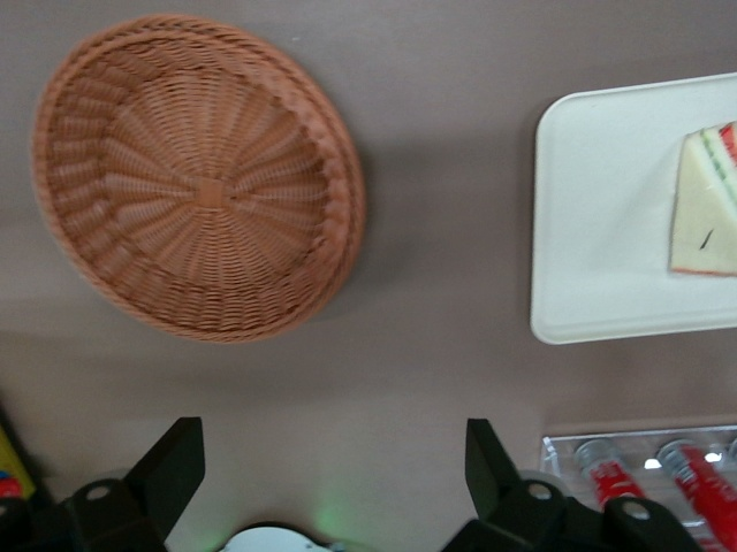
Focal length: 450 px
(1) Judging by depth only, is the point at (501, 71) nearer to the viewer than the point at (281, 283)?
Solution: yes
(2) Compute the depth of the point at (327, 132) in camera coordinates. [m] A rough figure will do. Number only.
Solution: 0.37
(3) I'd like to know the distance between the point at (97, 452) and the point at (204, 258). [m] A rough figure will do. Number only.
Solution: 0.36
(4) From this vantage point, how far off is the point at (97, 452), in m? A rough figure will do. Number only.
Solution: 0.61
(5) Compared with the point at (393, 445), is the point at (204, 258) closer to the camera?
Solution: yes
(6) Give me the depth of the point at (88, 327). [m] A rough figure will do. Number only.
Solution: 0.52
